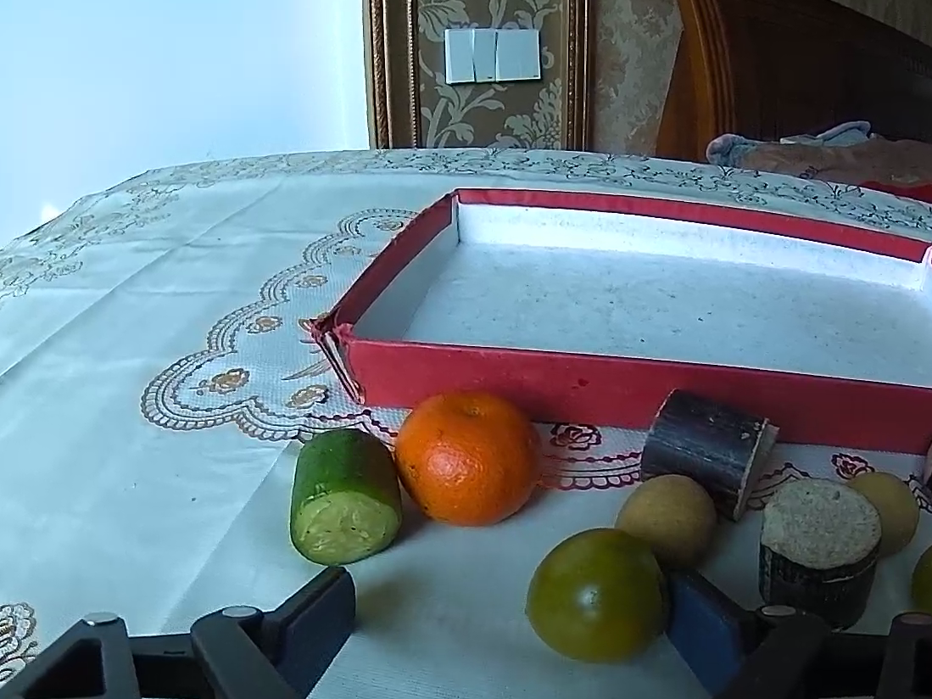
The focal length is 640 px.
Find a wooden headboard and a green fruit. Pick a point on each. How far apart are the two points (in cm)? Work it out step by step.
Wooden headboard: at (772, 61), depth ≈ 116.2 cm
Green fruit: at (598, 594), depth ≈ 13.6 cm
Offset in the image plane ≈ 102.1 cm
Depth offset = 116.2 - 13.6 = 102.6 cm
Straight-line distance = √(offset in the image plane² + depth offset²) = √(102.1² + 102.6²) = 144.7 cm
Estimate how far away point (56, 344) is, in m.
0.294
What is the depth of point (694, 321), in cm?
30.2
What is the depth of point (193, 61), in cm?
71.4
